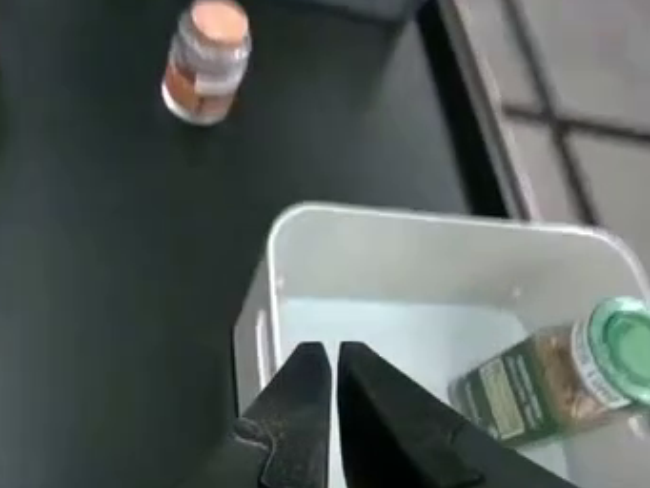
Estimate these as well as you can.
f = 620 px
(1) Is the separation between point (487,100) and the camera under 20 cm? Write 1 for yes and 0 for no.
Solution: 0
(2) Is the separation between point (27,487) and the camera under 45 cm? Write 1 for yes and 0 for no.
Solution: 1
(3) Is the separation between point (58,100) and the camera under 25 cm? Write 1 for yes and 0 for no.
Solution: 0
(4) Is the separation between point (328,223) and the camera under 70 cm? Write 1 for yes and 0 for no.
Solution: 1
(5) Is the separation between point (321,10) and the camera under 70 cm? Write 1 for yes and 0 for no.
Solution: 1
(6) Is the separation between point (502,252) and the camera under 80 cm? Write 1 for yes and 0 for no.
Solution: 1
